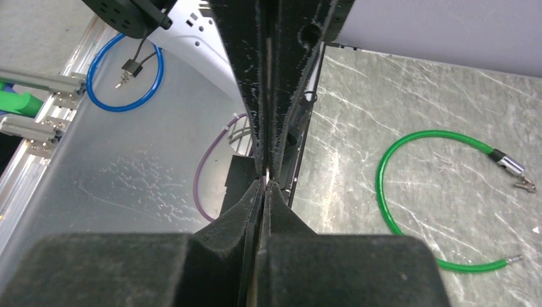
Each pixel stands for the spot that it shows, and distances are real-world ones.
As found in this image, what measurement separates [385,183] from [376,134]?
10.2 cm

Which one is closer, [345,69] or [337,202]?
[337,202]

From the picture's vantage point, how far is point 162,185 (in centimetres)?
54.4

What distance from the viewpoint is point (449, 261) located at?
0.48 meters

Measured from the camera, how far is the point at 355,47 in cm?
65.9

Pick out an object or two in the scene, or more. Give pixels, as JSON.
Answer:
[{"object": "green cable", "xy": [383, 167]}]

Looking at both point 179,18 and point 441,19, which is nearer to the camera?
point 179,18

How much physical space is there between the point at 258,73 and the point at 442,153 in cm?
54.6

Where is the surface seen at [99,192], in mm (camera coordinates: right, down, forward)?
(-351, 79, 547)

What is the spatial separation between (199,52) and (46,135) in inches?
18.49

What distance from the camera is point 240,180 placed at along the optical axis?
0.54 m

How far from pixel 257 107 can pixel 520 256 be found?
0.59 m

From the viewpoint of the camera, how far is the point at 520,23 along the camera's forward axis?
52.0cm

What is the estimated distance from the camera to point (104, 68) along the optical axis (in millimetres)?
643

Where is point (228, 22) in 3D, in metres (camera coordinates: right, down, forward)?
(-0.017, -0.046, 0.099)

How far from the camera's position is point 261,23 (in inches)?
3.88

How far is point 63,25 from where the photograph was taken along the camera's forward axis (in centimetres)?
173.4

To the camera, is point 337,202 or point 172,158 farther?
point 172,158
